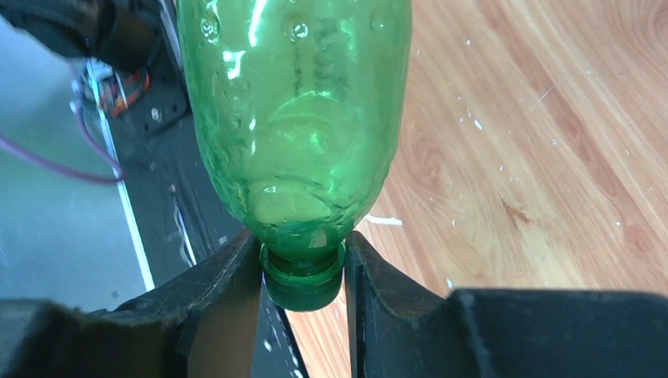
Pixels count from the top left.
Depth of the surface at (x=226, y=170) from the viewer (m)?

Around 0.094 m

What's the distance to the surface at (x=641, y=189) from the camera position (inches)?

Around 10.2 in

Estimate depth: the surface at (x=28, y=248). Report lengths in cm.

Around 42.8 cm

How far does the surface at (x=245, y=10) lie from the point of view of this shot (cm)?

Around 7.8 cm

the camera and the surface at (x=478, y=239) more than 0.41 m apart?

No

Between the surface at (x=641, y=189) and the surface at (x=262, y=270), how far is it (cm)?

Around 26.8 cm

